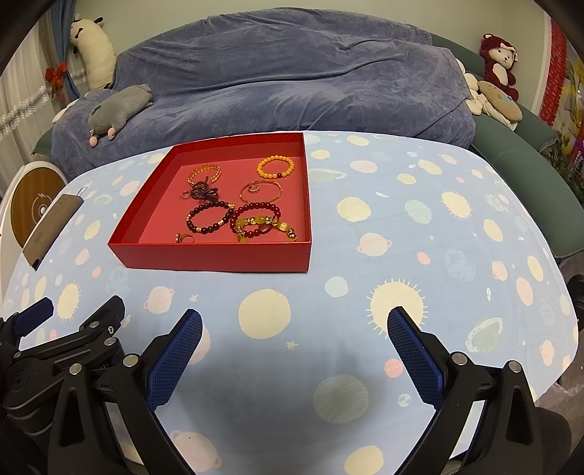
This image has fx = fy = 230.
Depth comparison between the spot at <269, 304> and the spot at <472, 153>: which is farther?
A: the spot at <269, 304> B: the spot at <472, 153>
B
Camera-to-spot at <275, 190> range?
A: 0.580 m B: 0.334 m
B
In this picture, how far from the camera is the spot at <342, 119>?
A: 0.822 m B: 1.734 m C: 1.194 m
A
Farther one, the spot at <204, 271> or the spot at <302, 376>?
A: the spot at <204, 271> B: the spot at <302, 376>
A
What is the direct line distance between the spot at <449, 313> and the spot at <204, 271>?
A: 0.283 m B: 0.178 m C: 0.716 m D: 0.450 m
A
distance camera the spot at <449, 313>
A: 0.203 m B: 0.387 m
A
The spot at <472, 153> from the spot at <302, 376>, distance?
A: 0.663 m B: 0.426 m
A
